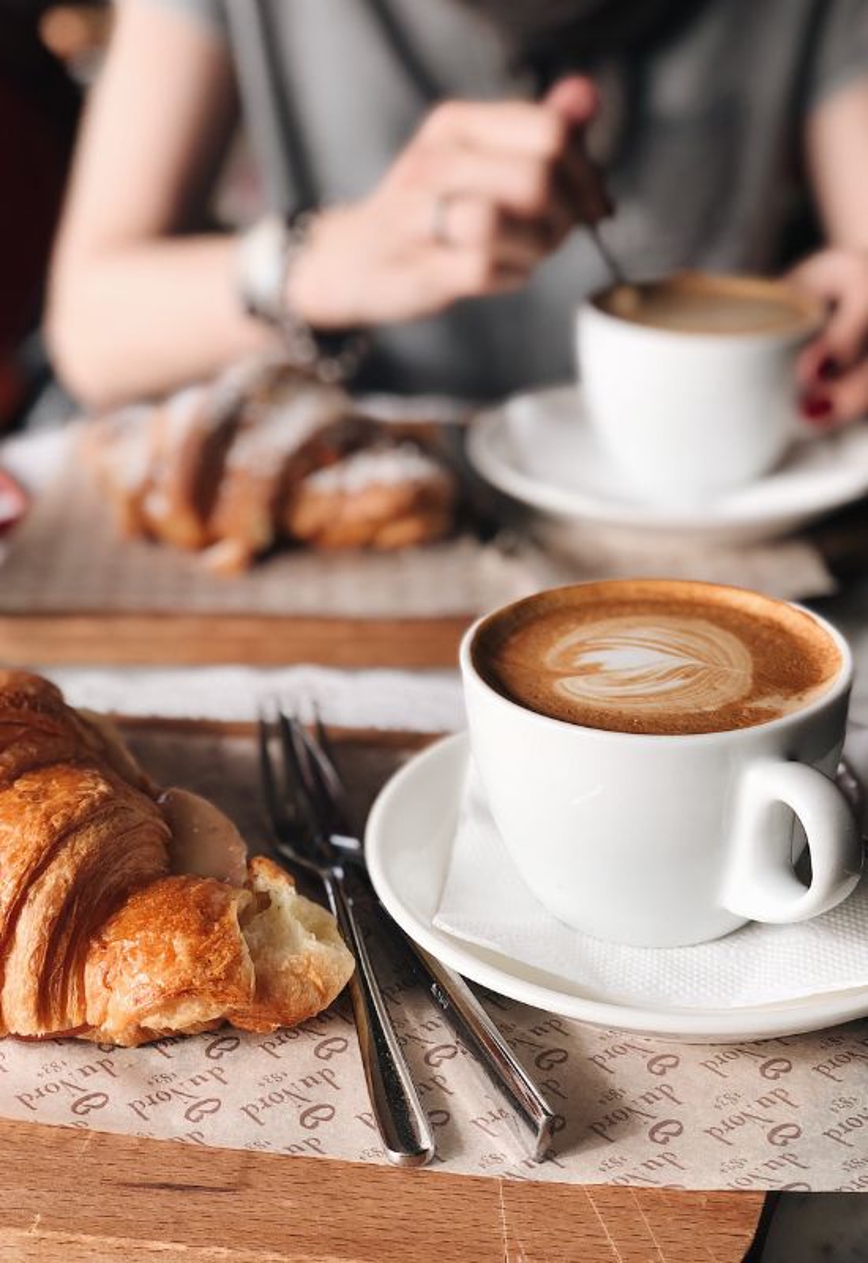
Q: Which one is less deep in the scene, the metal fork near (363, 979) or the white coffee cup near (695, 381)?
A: The metal fork sits closer.
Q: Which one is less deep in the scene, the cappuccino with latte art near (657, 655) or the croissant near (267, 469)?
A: The cappuccino with latte art sits closer.
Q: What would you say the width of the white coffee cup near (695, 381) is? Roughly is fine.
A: Best guess: 9 cm.
